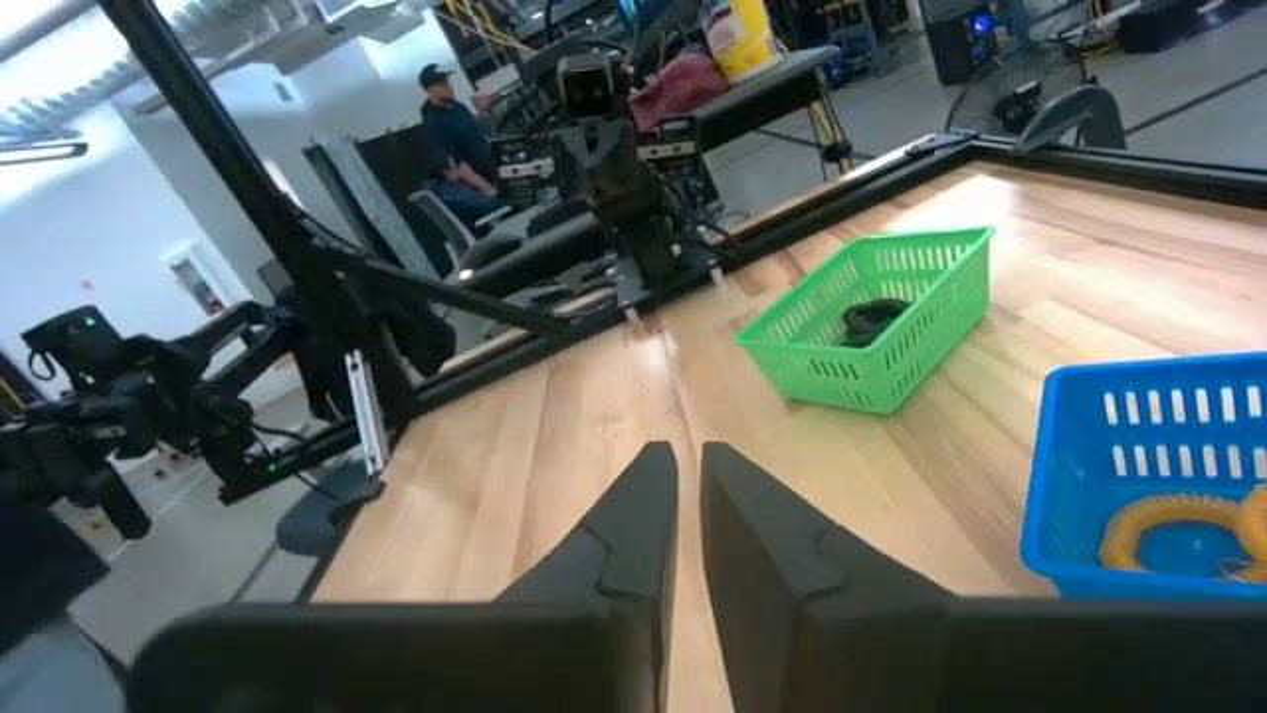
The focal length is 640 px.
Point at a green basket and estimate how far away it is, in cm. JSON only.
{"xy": [802, 363], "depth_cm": 40.1}
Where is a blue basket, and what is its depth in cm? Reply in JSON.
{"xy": [1151, 424], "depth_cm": 25.8}
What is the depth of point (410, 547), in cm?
51.6
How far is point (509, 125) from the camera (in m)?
0.59
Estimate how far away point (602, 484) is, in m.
0.47
